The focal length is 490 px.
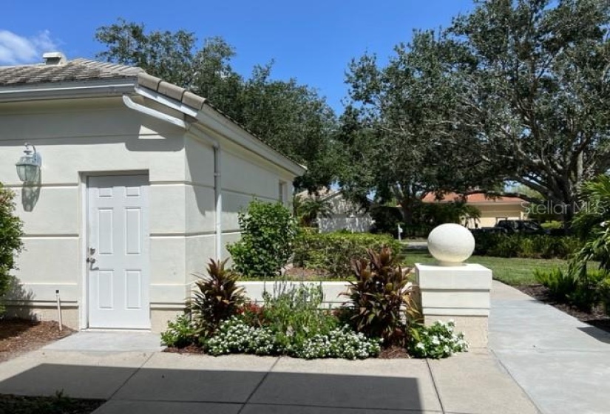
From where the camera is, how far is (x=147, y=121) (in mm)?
7172

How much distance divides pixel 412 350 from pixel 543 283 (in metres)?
6.69

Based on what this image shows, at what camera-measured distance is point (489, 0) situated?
60.0 feet

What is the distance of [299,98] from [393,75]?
911 cm

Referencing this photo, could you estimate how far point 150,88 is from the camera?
6.92 m

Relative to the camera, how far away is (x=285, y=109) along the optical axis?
2388 cm

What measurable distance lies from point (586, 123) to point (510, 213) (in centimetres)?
3941

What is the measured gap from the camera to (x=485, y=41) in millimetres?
18266

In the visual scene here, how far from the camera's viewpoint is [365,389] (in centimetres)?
496

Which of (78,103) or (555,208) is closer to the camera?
(78,103)

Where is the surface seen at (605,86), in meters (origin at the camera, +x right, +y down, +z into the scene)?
(10.18, -4.07, 16.69)

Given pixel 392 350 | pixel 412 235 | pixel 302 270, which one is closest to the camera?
pixel 392 350

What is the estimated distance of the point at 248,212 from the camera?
9148 mm

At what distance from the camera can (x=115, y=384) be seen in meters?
5.19

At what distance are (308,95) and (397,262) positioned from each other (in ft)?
79.2

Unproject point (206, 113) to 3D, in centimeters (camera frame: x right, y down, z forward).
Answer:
(-144, -137, 722)

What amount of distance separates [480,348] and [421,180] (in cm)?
1809

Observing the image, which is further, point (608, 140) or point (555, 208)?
point (555, 208)

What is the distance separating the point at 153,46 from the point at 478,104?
1713 centimetres

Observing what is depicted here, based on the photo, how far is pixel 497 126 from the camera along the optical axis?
18.1 meters

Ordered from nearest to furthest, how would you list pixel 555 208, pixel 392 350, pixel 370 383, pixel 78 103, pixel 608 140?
pixel 370 383, pixel 392 350, pixel 78 103, pixel 608 140, pixel 555 208

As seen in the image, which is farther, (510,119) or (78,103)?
(510,119)

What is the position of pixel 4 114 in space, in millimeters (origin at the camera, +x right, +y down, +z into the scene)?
(-4651, -1434, 7609)
